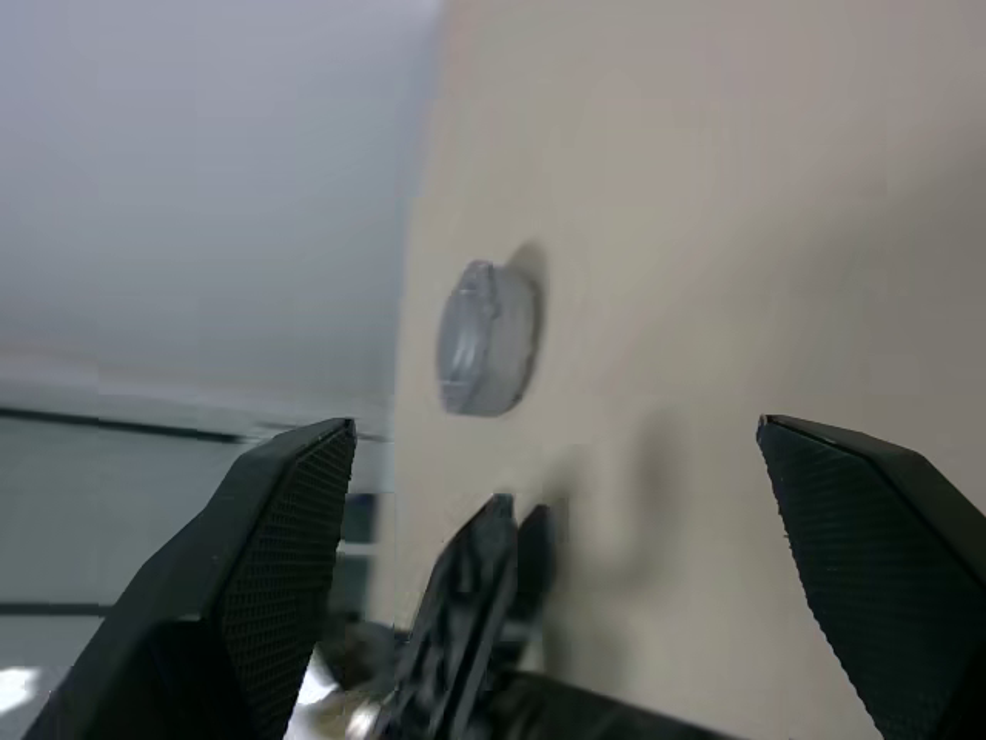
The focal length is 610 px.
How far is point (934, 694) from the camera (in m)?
0.063
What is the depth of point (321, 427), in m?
0.095
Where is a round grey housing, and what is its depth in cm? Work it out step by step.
Pixel: (487, 319)
Edge pixels: (479, 416), (494, 265)
Size in the image = √((494 − 479)² + (416 − 265)²) = 152 px
True size ≈ 8.7 cm
Depth = focal length × true size / size in the image = 610 × 8.7 / 152 = 34.9 cm
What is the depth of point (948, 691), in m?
0.062
